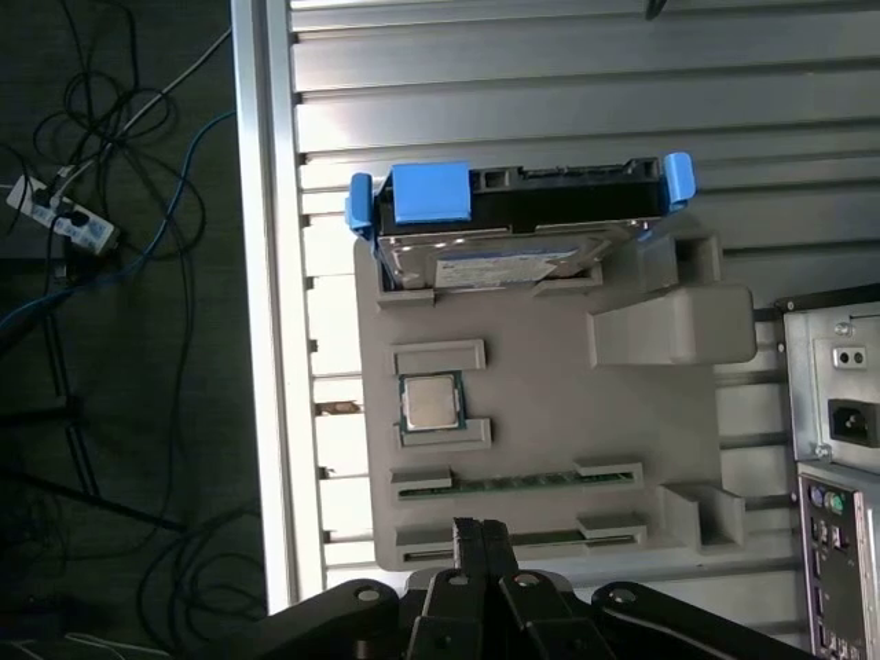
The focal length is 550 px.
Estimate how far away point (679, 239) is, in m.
0.305
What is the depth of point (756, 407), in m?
0.343
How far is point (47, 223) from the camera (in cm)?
111.8
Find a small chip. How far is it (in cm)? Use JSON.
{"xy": [429, 398], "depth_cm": 32.4}
